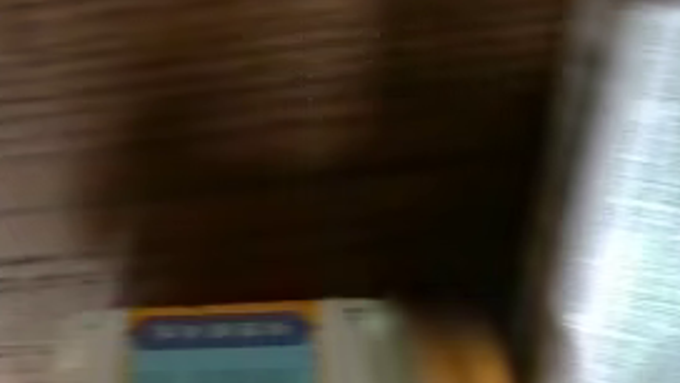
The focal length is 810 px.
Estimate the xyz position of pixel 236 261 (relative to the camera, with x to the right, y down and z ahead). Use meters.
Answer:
(-0.015, 0.010, 0.115)

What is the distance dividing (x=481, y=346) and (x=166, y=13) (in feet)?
0.182

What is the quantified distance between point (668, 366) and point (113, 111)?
73mm

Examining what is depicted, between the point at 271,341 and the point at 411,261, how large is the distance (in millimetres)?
34

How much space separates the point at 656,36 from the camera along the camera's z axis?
77 mm

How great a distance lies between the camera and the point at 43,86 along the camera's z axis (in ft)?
0.340

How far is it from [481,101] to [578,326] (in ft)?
0.109

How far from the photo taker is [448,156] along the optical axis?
0.111m

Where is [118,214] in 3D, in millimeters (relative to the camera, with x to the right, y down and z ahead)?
(-31, 3, 111)

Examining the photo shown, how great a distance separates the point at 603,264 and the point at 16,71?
0.075 meters

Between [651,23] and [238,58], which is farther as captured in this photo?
[238,58]

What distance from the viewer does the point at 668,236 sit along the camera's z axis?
3.31 inches

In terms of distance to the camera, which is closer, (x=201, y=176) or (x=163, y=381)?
(x=163, y=381)

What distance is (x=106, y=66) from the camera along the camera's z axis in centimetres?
10.3

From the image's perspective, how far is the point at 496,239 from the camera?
116mm

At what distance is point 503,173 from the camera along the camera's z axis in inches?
4.42

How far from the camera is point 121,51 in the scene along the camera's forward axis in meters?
0.103

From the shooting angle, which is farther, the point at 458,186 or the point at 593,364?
the point at 458,186

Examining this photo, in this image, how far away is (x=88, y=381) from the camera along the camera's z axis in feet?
0.281

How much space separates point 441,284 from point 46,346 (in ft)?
0.197

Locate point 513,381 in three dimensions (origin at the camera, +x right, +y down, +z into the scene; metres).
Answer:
(0.020, 0.022, 0.097)
